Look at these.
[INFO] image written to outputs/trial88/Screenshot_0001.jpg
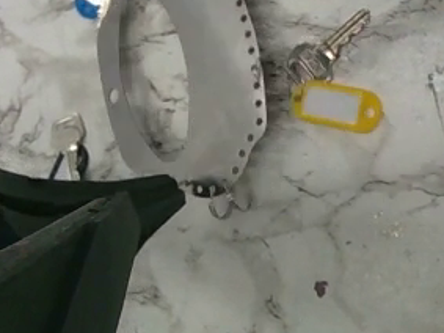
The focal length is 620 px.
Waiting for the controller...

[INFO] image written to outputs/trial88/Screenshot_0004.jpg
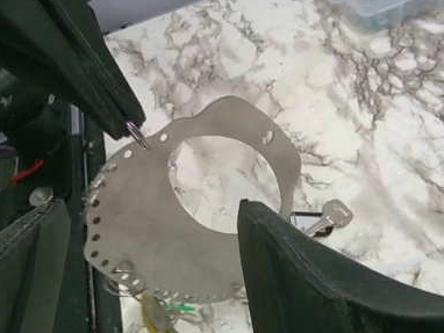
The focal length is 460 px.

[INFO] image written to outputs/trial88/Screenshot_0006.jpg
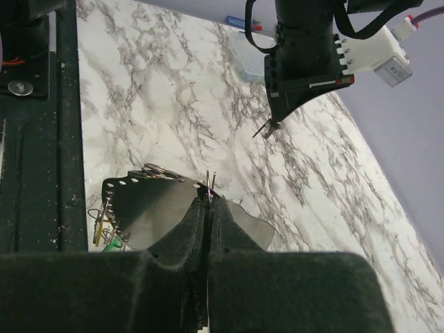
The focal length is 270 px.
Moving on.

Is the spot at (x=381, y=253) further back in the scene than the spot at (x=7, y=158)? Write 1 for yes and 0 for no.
1

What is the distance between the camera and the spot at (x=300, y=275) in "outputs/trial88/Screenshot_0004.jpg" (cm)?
Its depth is about 8.6cm.

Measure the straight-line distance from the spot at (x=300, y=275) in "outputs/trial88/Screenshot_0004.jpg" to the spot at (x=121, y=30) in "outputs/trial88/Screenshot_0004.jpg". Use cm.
Straight line: 70.0cm.

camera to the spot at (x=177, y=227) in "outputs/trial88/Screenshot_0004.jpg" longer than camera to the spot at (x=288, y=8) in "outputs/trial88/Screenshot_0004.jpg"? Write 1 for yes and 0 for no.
0

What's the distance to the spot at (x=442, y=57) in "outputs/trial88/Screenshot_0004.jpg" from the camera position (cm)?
It's 52.5cm away.

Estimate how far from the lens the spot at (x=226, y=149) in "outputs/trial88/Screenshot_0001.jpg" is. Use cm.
34.0cm, roughly.

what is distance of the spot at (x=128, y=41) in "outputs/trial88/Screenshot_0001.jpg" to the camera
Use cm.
It's 40.2cm away.

